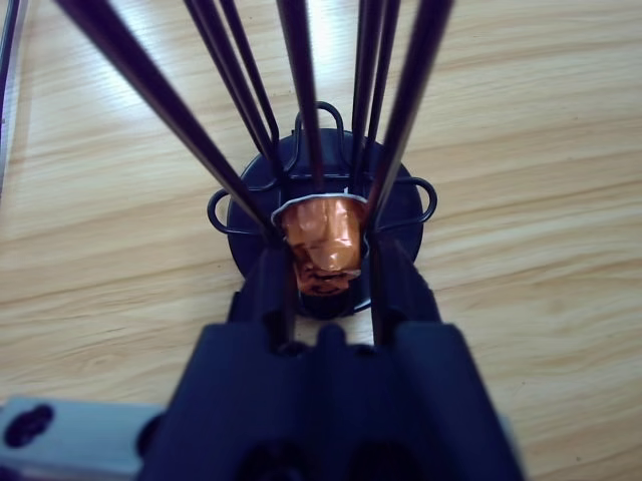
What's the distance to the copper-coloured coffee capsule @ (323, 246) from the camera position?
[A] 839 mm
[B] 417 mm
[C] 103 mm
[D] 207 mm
[C] 103 mm
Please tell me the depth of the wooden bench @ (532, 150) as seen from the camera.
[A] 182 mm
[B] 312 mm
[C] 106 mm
[A] 182 mm
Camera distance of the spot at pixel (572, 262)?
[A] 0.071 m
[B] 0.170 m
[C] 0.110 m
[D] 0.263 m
[B] 0.170 m
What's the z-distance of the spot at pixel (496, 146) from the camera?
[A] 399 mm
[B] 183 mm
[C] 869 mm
[B] 183 mm
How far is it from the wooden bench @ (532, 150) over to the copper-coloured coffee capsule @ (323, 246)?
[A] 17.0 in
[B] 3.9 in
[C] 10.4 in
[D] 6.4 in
[D] 6.4 in
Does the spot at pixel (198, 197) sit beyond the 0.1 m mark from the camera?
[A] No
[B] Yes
[B] Yes
